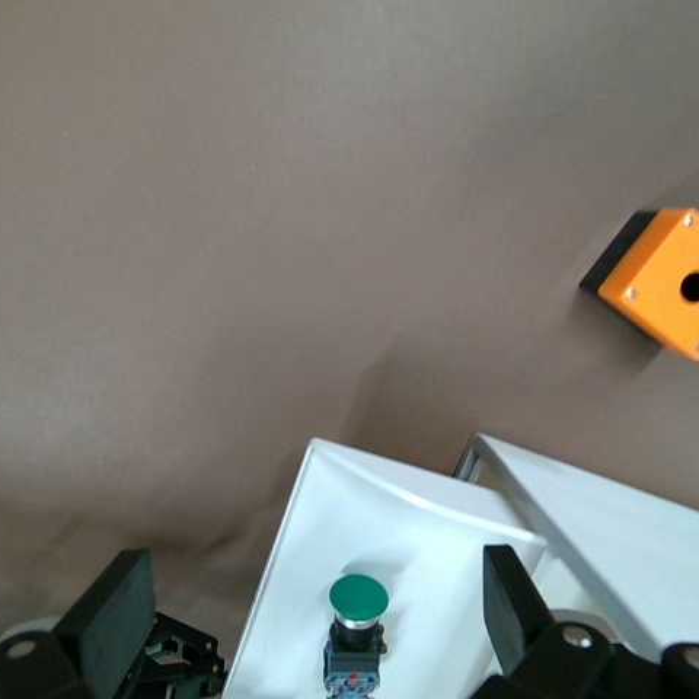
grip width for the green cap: 3.5cm
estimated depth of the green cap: 35.7cm
